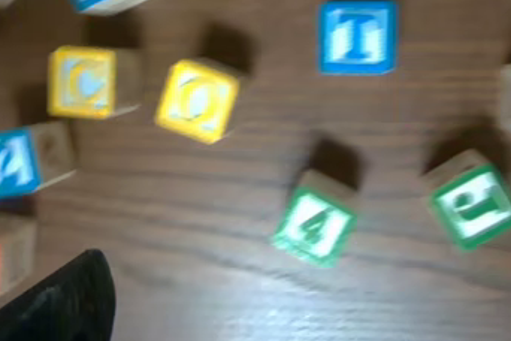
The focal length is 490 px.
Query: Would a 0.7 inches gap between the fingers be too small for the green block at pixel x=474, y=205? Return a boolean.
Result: true
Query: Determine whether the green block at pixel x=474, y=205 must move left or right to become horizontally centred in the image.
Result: left
